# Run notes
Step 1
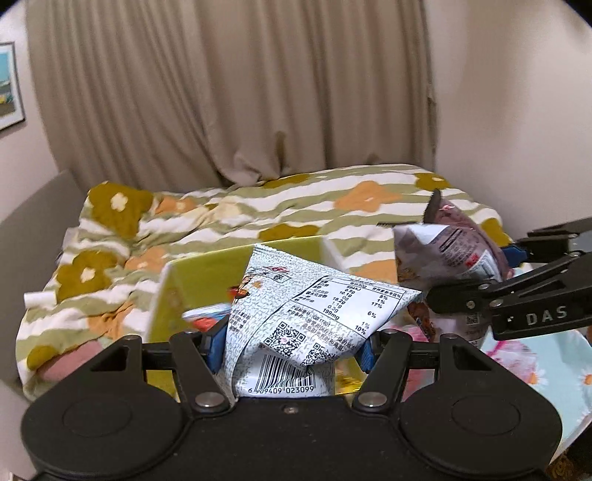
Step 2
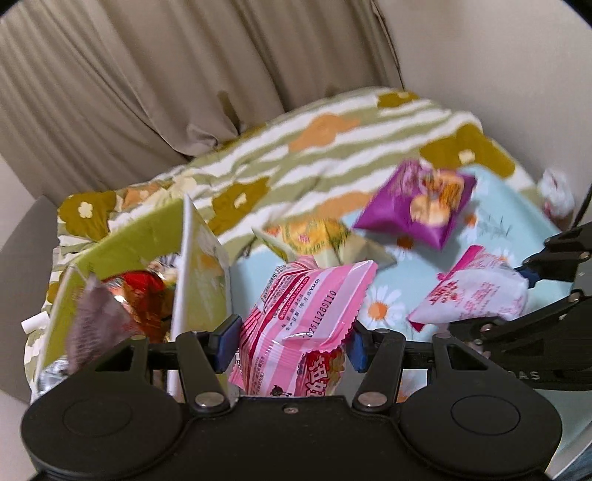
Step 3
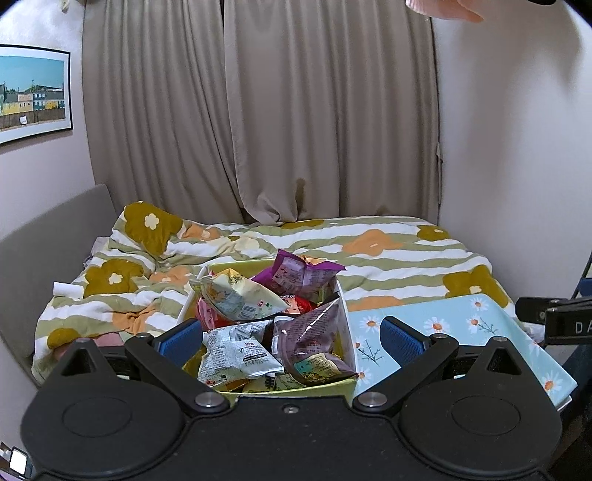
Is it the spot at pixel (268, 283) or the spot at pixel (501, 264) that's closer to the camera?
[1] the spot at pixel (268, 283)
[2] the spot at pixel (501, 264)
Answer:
[1]
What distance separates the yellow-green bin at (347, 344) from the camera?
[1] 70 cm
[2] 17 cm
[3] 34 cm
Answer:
[3]
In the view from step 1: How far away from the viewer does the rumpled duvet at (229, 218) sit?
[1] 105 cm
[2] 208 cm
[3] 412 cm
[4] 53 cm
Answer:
[1]
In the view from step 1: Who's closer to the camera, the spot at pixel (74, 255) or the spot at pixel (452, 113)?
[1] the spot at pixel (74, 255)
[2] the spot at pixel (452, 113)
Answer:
[1]
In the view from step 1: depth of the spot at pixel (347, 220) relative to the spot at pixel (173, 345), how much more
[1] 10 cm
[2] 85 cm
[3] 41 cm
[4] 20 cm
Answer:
[2]
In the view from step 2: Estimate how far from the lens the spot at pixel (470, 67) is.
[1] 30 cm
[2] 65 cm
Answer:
[2]
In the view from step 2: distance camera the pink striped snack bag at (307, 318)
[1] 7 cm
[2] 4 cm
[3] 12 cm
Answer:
[3]
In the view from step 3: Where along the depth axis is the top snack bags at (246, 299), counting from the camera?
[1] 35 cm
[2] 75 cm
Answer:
[1]
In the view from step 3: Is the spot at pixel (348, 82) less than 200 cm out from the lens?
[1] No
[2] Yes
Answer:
[2]
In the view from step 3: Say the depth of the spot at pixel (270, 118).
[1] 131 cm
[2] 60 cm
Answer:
[1]
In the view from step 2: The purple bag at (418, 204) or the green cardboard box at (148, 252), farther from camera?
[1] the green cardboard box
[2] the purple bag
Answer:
[1]
